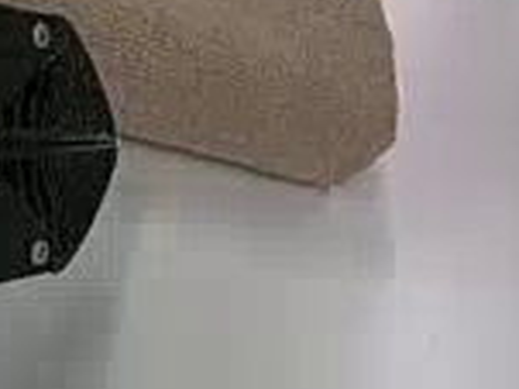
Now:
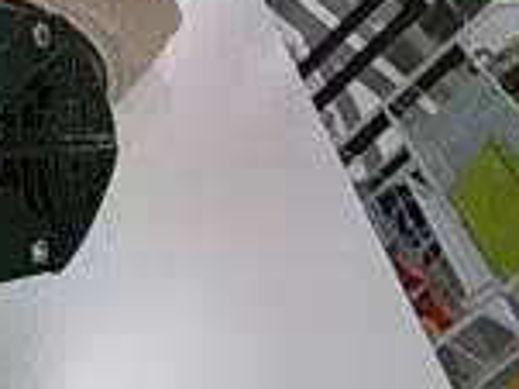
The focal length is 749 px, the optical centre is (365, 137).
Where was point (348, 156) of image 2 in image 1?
out of view
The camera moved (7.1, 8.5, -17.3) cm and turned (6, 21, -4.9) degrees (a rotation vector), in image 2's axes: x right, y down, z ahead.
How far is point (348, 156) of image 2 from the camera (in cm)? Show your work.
In image 1: out of view, so can't triangulate
Estimated depth ≈ 227.3 cm
